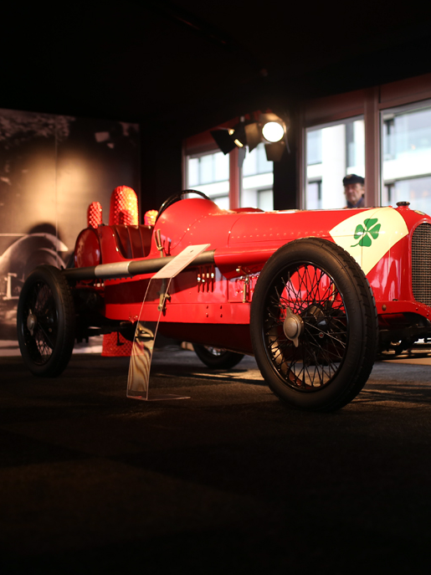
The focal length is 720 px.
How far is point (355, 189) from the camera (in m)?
6.914
